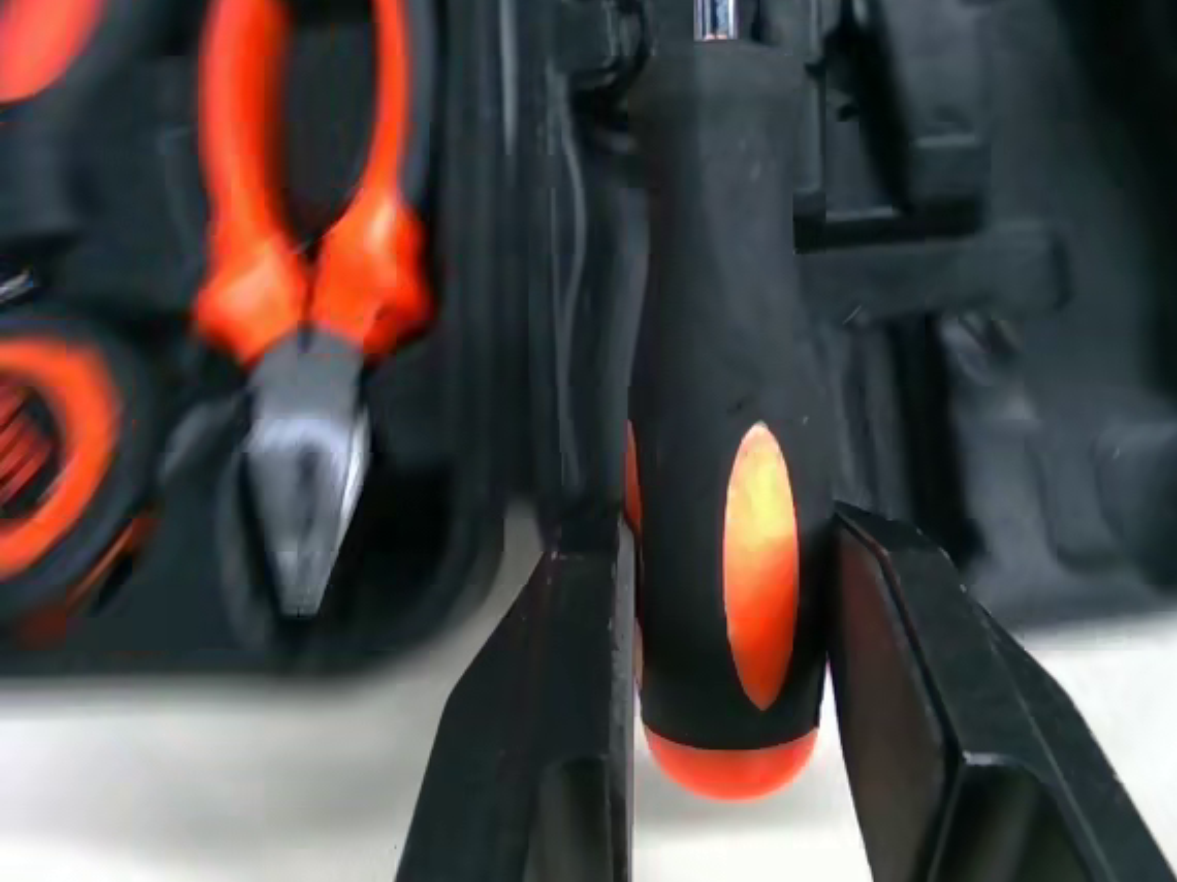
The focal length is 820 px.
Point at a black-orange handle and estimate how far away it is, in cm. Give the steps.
Location: (727, 407)
Endpoints: (730, 42), (730, 796)
Span in the image = 796 - 42 = 754 px
Actual span ~ 8.0 cm
Distance from the camera = focal length * actual span / span in the image = 820 * 8.0 / 754 = 8.7 cm
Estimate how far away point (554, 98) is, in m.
0.139
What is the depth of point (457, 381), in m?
0.131
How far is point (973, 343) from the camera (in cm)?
13.7
